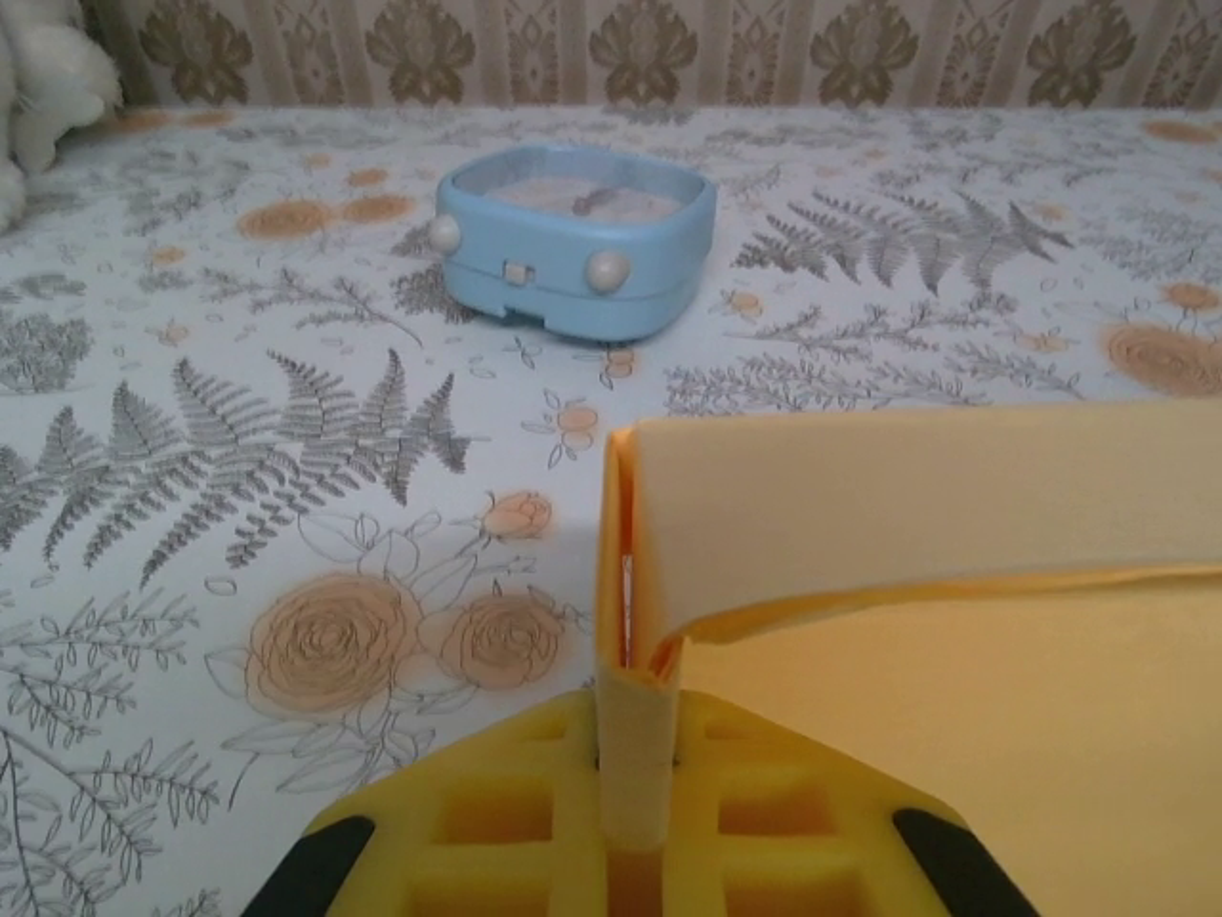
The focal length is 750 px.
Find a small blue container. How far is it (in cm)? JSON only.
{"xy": [587, 239], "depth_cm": 23.0}
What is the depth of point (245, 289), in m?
0.295
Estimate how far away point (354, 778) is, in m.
0.153
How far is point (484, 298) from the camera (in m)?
0.258
